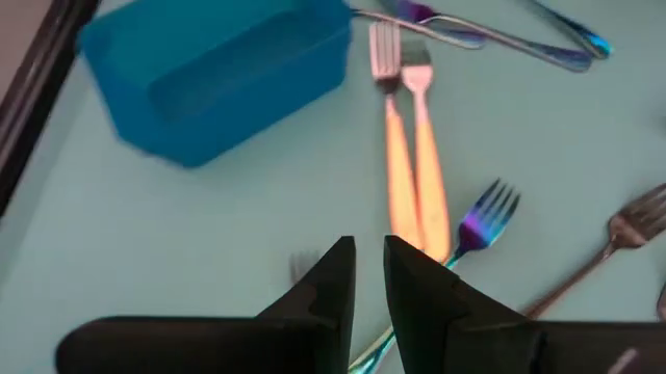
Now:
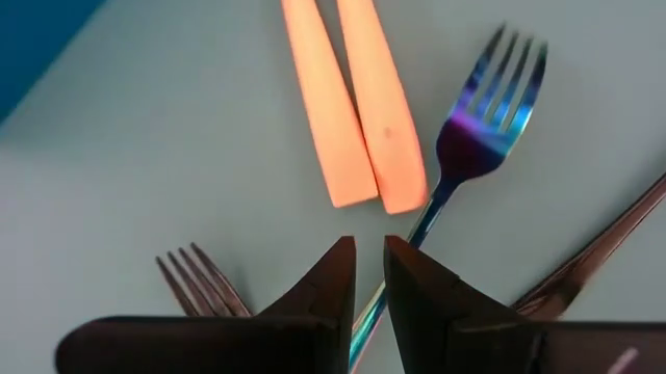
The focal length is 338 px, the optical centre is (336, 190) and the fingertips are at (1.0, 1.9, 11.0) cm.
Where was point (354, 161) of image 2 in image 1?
[411, 230]
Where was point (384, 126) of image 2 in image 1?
[432, 215]
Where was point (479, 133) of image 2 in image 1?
[480, 228]
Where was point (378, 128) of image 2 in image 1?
[428, 215]
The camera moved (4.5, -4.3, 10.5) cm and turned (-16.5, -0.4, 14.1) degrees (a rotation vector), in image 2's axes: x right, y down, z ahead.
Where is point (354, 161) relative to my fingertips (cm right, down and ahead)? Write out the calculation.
Same point in image 1: (411, 230)
Lens distortion: small
Corrected for the turn = (411, 230) rotated by (16.5, 0.4, -14.1) degrees = (410, 113)
Shift in x = 410 - 354 = 56 px
Pixels from centre = 410 - 336 = 74 px
Depth = (focal length * move right - pixels from centre * move ahead) / shift = (338 * 4.5 - 74 * 10.5) / 56 = (1521 - 777) / 56 = 744 / 56 = 13.3 cm
Right of the camera = (x - centre x) * depth / focal length = (354 - 336) * 13.3 / 338 = 0.7 cm
Down from the camera = (y - centre y) * depth / focal length = (161 - 190) * 13.3 / 338 = -1.1 cm
From the fingertips = (right, down, depth) - fingertips = (0.7, -1.1, 13.3) - (1.0, 1.9, 11.0) = (-0.3, -3.0, 2.3) cm
Is that point where the fingertips would close? no
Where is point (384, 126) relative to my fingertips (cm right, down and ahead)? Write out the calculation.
Same point in image 1: (432, 215)
Lens distortion: small
Corrected for the turn = (432, 215) rotated by (16.5, 0.4, -14.1) degrees = (429, 92)
Shift in x = 429 - 384 = 45 px
Pixels from centre = 429 - 336 = 93 px
Depth = (focal length * move right - pixels from centre * move ahead) / shift = (338 * 4.5 - 93 * 10.5) / 45 = (1521 - 976.5) / 45 = 544.5 / 45 = 12.1 cm
Right of the camera = (x - centre x) * depth / focal length = (384 - 336) * 12.1 / 338 = 1.7 cm
Down from the camera = (y - centre y) * depth / focal length = (126 - 190) * 12.1 / 338 = -2.3 cm
From the fingertips = (right, down, depth) - fingertips = (1.7, -2.3, 12.1) - (1.0, 1.9, 11.0) = (0.7, -4.2, 1.1) cm
Is that point where the fingertips would close? no
